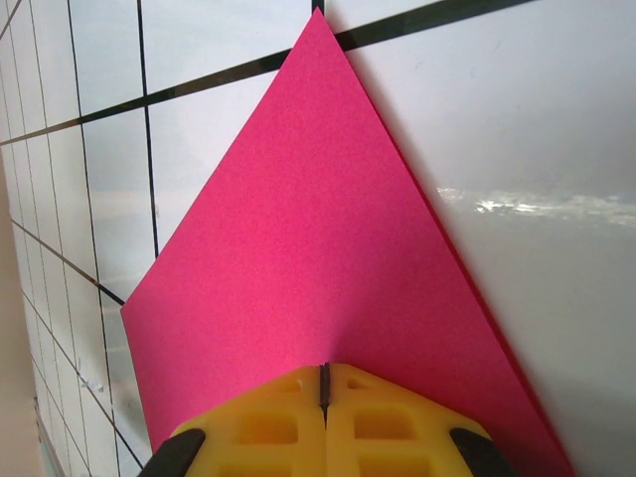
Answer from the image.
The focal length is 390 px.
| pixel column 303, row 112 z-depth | 9.0 cm. |
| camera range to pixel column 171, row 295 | 15.9 cm. |
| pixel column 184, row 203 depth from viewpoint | 14.3 cm. |
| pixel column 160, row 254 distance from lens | 16.3 cm. |
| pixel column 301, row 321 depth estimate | 10.1 cm. |
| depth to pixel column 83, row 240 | 25.9 cm. |
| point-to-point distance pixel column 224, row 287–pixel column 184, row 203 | 3.7 cm. |
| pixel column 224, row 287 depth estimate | 12.8 cm. |
